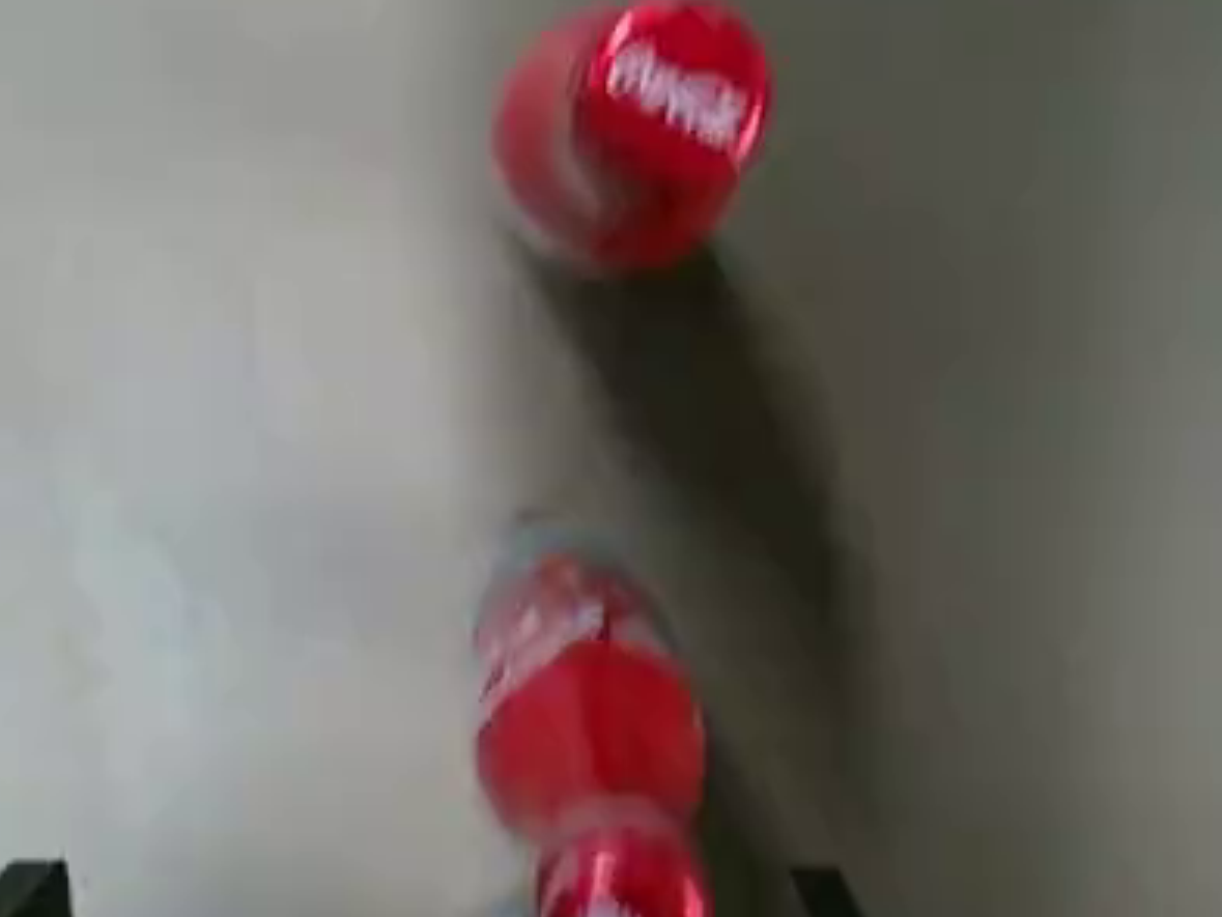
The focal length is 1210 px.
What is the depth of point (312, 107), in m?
0.347
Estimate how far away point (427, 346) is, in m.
0.361
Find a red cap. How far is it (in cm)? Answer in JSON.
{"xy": [673, 82], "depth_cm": 17.4}
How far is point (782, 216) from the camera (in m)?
0.353
